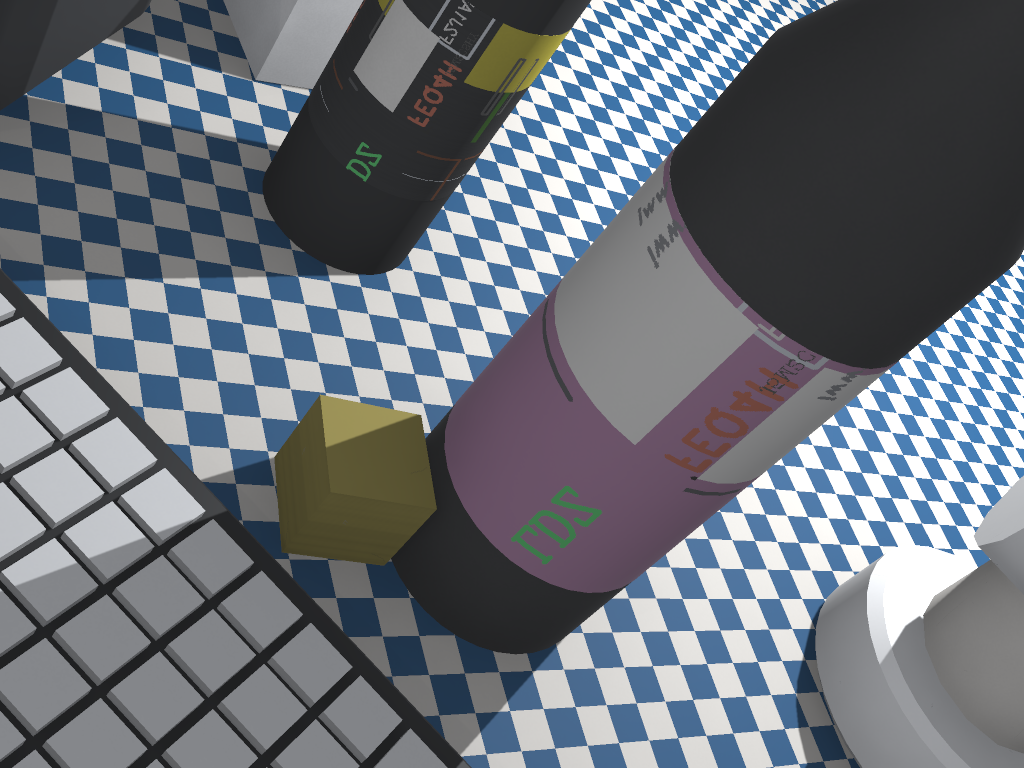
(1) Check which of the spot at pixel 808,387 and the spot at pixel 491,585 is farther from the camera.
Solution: spot at pixel 491,585
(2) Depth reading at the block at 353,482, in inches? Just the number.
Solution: 13.6
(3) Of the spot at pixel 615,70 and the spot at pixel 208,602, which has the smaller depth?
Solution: spot at pixel 208,602
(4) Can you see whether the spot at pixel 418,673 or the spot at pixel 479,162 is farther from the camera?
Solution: spot at pixel 479,162
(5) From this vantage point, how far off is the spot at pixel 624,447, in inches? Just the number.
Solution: 12.3
